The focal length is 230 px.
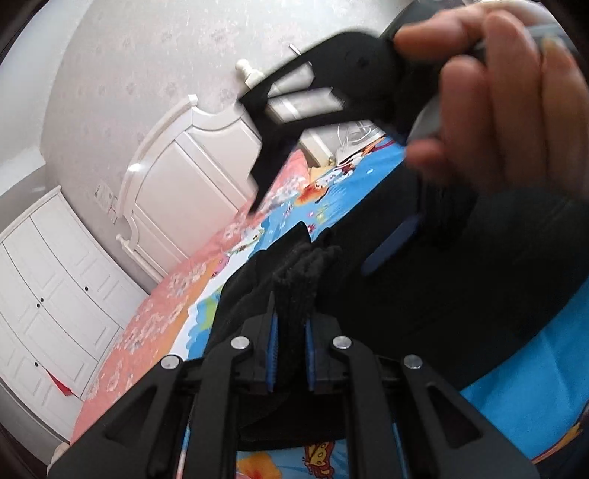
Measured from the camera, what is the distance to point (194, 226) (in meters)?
1.21

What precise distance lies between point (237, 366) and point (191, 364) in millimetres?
18

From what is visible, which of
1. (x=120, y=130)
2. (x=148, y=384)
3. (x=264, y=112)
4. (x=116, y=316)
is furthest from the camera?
(x=116, y=316)

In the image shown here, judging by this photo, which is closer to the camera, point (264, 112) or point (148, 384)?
point (148, 384)

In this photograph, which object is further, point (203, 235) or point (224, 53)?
point (203, 235)

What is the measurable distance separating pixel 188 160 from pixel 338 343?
3.802 feet

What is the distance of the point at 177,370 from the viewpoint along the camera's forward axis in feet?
0.20

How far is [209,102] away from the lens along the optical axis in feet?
2.90

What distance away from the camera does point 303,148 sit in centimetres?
88.8

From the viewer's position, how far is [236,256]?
1.755ft

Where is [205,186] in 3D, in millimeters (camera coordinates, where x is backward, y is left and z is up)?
(-1070, 443, 265)

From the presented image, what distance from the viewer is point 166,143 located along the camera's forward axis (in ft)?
3.19

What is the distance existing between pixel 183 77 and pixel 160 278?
139.1cm

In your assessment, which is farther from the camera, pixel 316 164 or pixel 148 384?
pixel 316 164

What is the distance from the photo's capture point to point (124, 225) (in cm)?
136.0

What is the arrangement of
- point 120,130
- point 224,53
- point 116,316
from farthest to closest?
point 116,316 > point 120,130 > point 224,53

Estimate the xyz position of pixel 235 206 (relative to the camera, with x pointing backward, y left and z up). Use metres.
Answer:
(-1.101, 0.290, 0.160)

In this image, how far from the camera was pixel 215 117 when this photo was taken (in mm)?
876

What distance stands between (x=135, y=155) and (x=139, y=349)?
1026 mm

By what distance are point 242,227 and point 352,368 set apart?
715 mm

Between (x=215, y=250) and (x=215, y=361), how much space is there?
2.665 feet

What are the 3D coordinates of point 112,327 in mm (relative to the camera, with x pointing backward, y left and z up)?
(-1374, 1525, -728)

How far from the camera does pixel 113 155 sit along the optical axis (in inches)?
43.22
